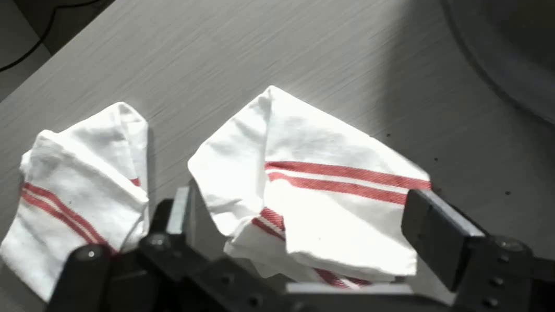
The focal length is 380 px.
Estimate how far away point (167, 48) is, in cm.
37.0
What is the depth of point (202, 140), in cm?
38.6
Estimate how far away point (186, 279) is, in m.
0.09
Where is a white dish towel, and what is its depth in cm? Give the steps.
Position in the image: (305, 184)
Endpoints: (201, 145), (415, 258)
Apparent span = sqrt((415 - 201)**2 + (258 - 145)**2) = 242 px
Physical span ~ 21.9 cm
Depth = focal length * physical span / apparent span = 380 * 21.9 / 242 = 34.4 cm
